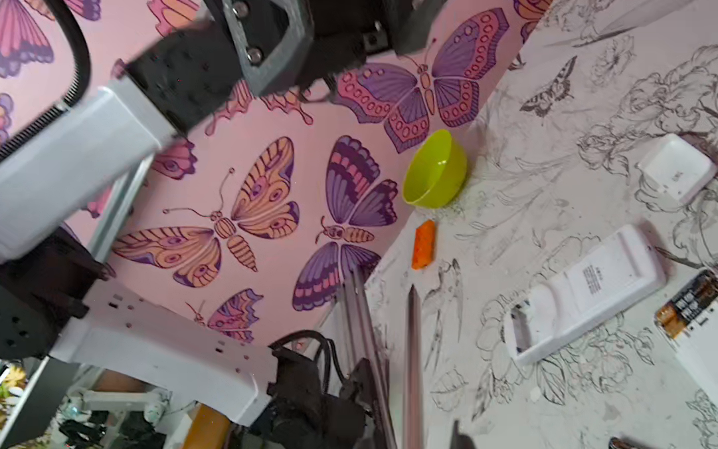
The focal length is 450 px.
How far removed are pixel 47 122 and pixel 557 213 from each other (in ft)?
1.418

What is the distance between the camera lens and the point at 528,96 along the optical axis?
1.846ft

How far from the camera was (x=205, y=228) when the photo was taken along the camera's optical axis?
2.547ft

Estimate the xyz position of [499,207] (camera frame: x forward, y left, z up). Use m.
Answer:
(0.520, -0.169, 0.019)

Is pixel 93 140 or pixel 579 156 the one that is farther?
pixel 579 156

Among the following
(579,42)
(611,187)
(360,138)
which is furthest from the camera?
(360,138)

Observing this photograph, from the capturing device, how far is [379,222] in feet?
2.644

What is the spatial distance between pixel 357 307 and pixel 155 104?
0.498m

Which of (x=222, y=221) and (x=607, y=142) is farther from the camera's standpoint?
(x=222, y=221)

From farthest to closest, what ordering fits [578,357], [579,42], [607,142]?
[579,42] > [607,142] > [578,357]

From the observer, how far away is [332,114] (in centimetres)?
71.6

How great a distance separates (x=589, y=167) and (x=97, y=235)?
695mm

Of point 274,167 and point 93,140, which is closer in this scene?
point 93,140

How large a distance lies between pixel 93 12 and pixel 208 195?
0.273 metres

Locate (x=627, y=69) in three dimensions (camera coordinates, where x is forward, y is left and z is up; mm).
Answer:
(422, -273, 147)

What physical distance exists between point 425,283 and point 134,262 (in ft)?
1.610

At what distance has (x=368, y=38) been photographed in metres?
0.269

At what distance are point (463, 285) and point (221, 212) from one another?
1.416 feet

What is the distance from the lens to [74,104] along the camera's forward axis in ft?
1.119

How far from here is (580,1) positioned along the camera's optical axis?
0.544 metres

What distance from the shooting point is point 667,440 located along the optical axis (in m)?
0.266

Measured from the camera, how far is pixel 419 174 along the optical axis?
0.662 metres

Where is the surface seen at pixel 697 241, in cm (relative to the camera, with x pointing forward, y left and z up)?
(29.5, -24.2, -1.1)
